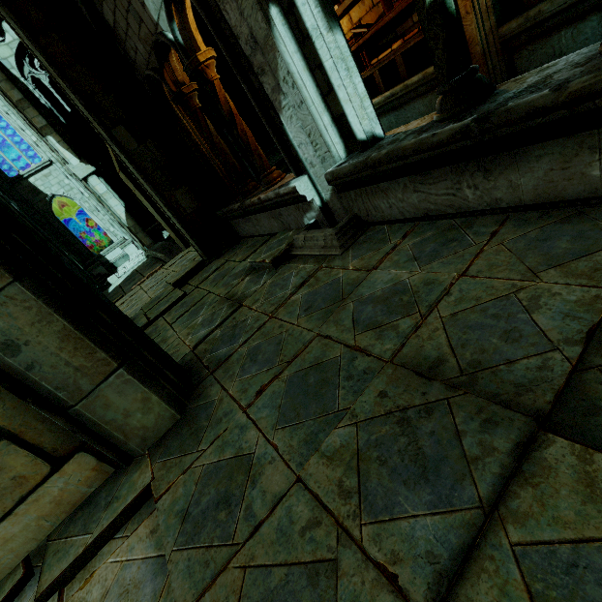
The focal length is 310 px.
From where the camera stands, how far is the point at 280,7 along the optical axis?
274cm

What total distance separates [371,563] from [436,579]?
245 mm

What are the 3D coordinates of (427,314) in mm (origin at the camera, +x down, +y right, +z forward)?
(86, 817, 1993)

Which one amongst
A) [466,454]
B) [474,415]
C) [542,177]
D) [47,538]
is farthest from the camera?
[47,538]

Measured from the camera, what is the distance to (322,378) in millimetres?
2080

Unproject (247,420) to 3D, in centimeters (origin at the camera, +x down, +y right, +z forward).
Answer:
(84, -38, 217)

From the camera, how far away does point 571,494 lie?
100 cm

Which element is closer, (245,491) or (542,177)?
(245,491)

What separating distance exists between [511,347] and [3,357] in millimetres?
2999

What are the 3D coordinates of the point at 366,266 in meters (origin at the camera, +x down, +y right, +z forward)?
(-0.32, 0.61, 2.87)

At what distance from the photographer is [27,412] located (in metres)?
2.22

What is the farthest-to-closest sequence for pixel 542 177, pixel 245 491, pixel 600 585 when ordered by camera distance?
pixel 542 177
pixel 245 491
pixel 600 585

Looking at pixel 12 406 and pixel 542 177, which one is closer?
pixel 542 177

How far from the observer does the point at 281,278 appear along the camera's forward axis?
12.5 feet

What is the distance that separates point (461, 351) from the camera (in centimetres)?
164

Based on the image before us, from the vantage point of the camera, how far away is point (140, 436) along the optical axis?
98.7 inches

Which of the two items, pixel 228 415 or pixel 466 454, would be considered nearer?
pixel 466 454

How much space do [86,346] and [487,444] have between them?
8.23ft

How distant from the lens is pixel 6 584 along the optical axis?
2201 mm

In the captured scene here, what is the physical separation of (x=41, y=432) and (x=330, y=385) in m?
2.16

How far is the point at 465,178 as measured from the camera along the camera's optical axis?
7.87ft

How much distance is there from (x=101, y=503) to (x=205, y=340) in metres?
1.75

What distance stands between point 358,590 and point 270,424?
1.03 metres
